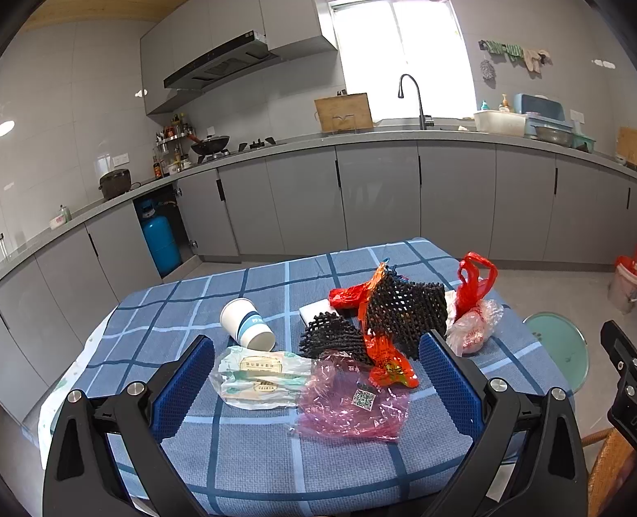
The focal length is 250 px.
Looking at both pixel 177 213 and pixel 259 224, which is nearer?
pixel 259 224

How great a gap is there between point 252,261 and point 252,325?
4.877ft

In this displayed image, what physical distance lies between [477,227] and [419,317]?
3.830 feet

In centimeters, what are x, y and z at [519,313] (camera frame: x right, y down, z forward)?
(97.3, 25.8, 91.1)

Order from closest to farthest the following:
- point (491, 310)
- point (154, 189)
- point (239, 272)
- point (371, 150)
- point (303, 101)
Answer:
point (491, 310), point (239, 272), point (371, 150), point (154, 189), point (303, 101)

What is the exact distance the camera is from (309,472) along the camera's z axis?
0.20 metres

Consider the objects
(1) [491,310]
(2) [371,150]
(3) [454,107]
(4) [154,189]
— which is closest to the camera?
(1) [491,310]

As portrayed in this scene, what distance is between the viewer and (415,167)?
115.3 centimetres

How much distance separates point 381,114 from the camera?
1553 millimetres

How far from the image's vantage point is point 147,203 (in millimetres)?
1601

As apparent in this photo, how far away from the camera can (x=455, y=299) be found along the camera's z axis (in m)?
0.35

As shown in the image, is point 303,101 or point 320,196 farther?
point 303,101

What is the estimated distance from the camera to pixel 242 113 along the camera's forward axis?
5.999 ft

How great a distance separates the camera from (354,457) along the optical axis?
207mm

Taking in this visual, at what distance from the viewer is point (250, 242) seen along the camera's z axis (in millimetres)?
1716

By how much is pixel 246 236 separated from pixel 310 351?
59.39 inches

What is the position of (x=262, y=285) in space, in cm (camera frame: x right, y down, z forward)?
(-12.7, 6.0, 56.2)

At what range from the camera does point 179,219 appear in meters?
1.92

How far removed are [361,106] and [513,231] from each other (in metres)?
1.20

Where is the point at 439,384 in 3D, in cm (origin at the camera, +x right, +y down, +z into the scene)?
(5.0, 5.2, 8.6)

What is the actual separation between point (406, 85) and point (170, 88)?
1.92m

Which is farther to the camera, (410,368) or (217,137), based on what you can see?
(217,137)

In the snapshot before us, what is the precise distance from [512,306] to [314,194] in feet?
4.05
